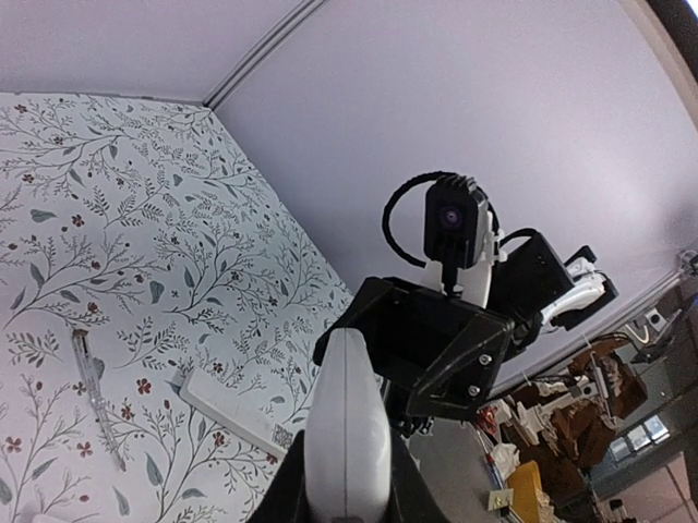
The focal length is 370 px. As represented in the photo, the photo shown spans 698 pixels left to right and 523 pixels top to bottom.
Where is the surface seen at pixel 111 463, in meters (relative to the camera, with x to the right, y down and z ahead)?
(-0.196, 0.173, 0.236)

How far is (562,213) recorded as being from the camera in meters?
0.717

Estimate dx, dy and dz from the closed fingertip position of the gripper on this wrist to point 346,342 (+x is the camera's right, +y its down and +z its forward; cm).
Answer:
(0.0, -2.8, 0.8)

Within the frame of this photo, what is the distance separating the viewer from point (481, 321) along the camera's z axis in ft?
0.674

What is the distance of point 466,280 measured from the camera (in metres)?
0.248

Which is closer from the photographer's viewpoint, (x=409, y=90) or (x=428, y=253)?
(x=428, y=253)

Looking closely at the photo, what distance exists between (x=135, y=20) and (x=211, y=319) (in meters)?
0.460

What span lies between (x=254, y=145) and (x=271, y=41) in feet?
0.824

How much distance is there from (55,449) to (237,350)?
0.262 m

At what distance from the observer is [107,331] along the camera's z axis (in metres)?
0.311

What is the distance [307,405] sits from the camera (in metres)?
0.485

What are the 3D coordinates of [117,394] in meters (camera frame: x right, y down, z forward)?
(-0.210, 0.126, 0.281)

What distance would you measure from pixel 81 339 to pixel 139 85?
1.650 feet

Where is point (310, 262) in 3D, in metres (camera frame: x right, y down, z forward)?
(-0.072, 0.010, 0.749)

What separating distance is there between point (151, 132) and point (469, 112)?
61.8cm

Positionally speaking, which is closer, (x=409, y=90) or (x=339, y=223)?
(x=409, y=90)

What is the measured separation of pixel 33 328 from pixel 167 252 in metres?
0.216

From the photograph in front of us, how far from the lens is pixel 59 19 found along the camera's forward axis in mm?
308

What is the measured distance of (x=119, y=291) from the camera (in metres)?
0.348

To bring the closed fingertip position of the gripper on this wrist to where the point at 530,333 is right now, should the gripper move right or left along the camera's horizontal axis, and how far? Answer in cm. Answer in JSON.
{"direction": "right", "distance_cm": 19.2}

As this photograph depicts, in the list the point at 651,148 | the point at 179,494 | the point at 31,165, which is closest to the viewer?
the point at 179,494

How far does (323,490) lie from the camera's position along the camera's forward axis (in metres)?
0.061

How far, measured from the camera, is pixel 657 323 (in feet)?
2.249

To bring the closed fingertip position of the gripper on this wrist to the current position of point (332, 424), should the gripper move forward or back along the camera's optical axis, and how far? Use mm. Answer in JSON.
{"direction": "back", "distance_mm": 27}

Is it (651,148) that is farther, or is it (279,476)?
(651,148)

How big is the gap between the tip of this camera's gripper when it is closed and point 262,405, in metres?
0.368

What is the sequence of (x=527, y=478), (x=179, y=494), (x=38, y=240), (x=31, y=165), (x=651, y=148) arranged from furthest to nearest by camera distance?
(x=527, y=478) > (x=651, y=148) > (x=31, y=165) > (x=38, y=240) > (x=179, y=494)
